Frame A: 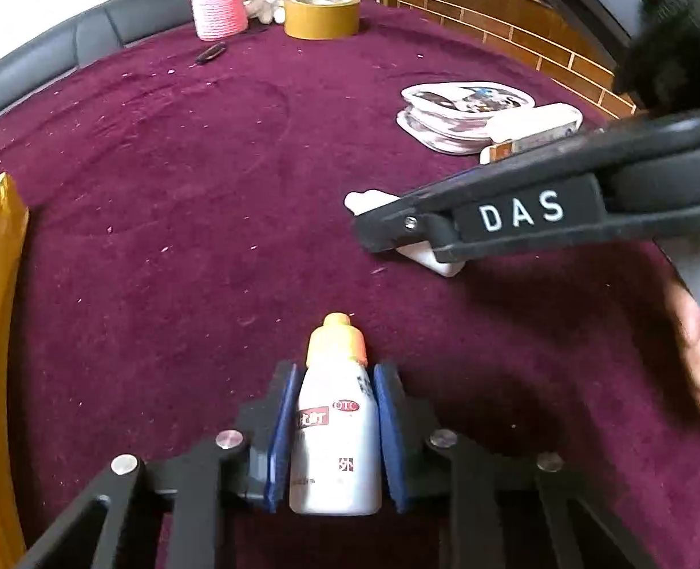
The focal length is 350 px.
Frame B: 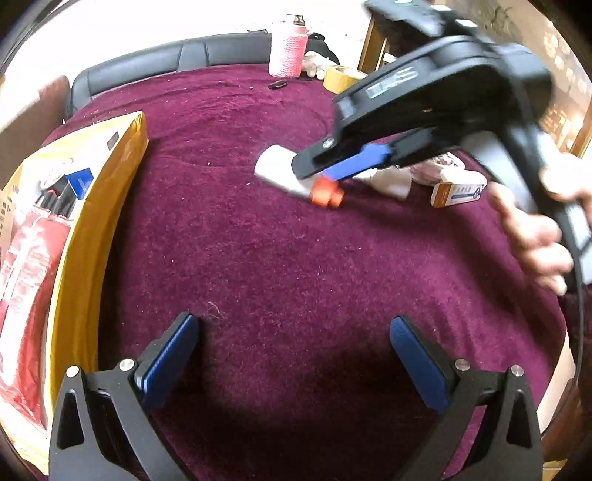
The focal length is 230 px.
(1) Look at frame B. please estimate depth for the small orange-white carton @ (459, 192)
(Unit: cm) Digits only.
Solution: 21.3
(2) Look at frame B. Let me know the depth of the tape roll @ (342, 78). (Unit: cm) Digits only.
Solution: 37.2
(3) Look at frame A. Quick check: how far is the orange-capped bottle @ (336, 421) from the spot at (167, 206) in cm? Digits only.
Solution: 16.2
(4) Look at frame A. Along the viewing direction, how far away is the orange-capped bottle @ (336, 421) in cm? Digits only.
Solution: 9.6
